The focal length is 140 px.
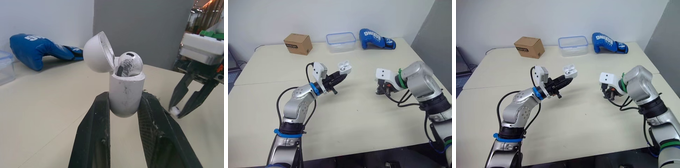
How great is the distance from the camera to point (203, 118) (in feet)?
0.913

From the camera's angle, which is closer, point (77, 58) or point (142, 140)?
point (142, 140)

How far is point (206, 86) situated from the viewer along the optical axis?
19.3 centimetres

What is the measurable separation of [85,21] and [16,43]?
49.0 cm

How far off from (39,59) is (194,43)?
441 mm

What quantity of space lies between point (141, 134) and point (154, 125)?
18 millimetres

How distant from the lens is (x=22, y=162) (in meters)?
0.179

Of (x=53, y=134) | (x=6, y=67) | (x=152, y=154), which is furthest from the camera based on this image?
(x=6, y=67)

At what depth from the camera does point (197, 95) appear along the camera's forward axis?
20.1 cm

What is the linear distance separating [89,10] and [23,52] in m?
0.552

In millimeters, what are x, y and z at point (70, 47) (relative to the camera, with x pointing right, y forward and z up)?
(-173, 578, 154)

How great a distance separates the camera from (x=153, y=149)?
63 millimetres

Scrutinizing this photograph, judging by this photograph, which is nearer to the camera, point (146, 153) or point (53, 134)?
point (146, 153)

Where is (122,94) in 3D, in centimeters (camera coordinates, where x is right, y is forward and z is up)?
(0.6, 7.6, -0.6)

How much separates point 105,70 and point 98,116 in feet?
0.086

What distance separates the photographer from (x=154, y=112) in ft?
0.222

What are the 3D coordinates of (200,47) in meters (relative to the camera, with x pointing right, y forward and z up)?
(0.097, 0.150, 0.040)

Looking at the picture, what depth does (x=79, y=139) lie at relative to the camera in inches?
2.36

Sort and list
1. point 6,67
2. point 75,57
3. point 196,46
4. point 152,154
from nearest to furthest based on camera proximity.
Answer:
1. point 152,154
2. point 196,46
3. point 6,67
4. point 75,57

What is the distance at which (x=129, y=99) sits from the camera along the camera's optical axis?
0.253 ft

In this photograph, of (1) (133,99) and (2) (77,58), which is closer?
(1) (133,99)

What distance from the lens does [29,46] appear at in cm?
43.0

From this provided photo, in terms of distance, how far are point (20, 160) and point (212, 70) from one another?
0.280 m
